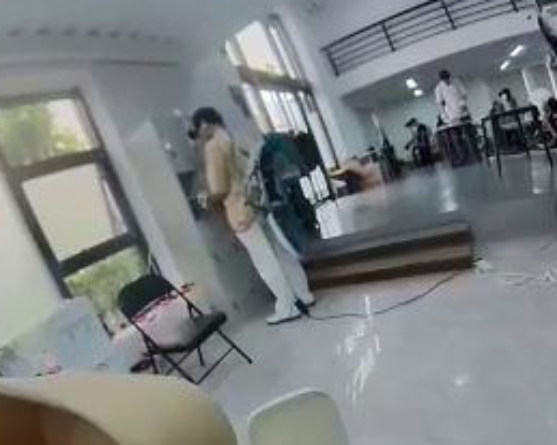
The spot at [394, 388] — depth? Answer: 129.1 centimeters
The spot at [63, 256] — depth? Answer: 216.8 centimeters
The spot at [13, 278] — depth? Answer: 180.3 centimeters
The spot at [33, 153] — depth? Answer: 216.7 centimeters
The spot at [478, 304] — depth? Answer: 173.0 centimeters
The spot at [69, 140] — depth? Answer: 247.2 centimeters
